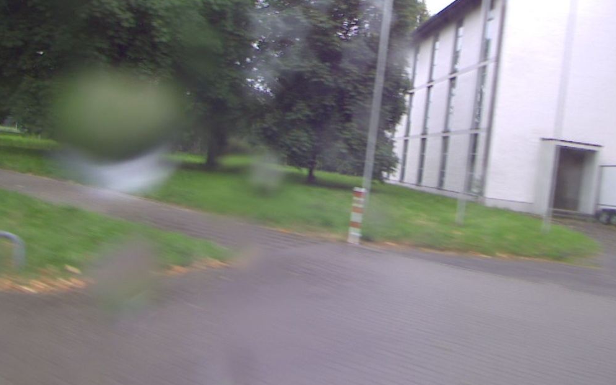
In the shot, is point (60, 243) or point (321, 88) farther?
point (321, 88)

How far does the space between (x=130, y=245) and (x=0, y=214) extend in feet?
7.33

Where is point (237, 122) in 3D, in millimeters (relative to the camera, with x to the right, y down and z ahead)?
(-2834, -2725, 24786)

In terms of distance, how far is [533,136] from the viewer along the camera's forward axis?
2469cm

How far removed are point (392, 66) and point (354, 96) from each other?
2.17 m

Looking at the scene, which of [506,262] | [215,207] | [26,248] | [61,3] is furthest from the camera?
[61,3]

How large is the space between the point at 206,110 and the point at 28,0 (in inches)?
287

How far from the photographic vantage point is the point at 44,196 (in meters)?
12.2

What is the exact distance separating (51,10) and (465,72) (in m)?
18.7

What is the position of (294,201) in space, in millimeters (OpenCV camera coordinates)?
(-306, 212, 15021)

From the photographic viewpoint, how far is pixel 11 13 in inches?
881

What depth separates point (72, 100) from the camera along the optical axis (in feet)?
68.2

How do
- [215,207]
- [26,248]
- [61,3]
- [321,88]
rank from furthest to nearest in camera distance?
[321,88] → [61,3] → [215,207] → [26,248]

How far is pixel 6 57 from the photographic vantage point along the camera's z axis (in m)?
22.1

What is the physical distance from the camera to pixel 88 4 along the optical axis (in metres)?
20.4

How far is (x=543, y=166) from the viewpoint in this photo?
24419 millimetres

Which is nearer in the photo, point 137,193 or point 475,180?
point 137,193

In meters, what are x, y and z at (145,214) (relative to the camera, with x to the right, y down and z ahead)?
(-2.95, 0.39, 11.34)

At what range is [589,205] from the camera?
80.0ft

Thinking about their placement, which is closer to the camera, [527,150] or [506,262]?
[506,262]

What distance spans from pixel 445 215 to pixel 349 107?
7545 mm

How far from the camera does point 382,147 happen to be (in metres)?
22.5

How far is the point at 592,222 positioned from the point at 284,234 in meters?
16.8
